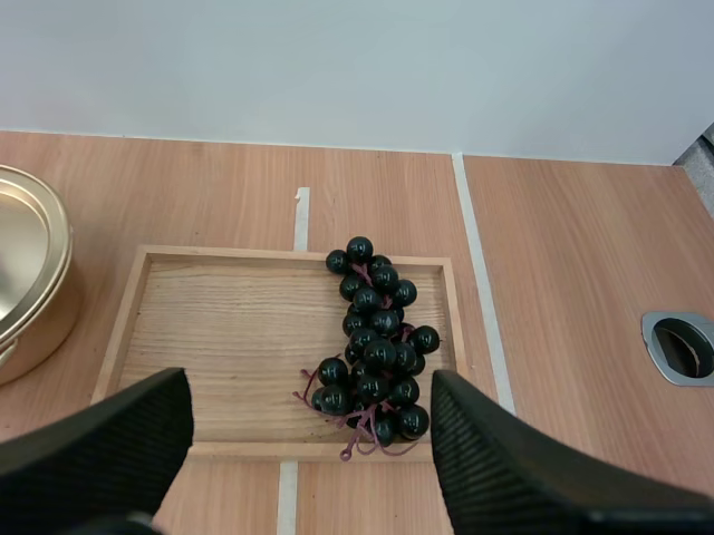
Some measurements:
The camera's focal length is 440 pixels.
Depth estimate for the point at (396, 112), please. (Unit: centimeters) Close to 42.8 centimeters.
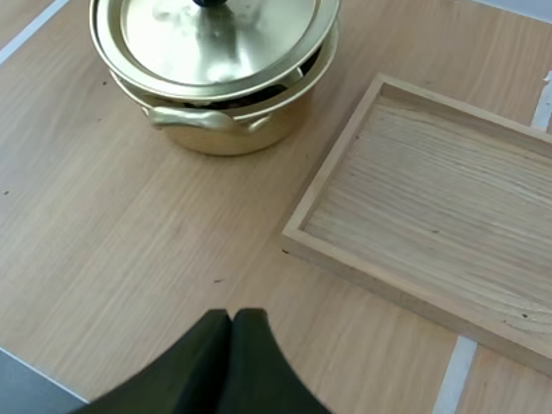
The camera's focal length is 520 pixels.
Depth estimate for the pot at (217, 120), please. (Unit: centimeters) Close to 32.6 centimeters.
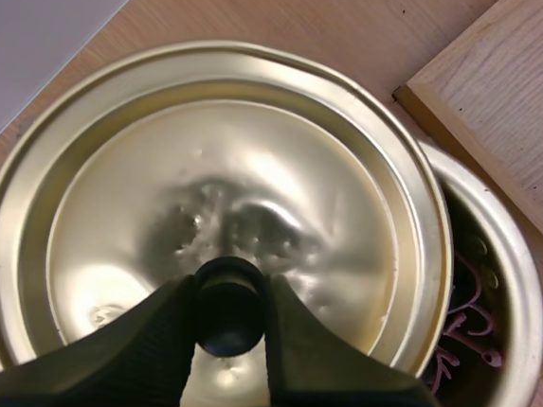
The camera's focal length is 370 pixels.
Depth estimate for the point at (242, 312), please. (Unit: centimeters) Close to 11.3 centimeters.
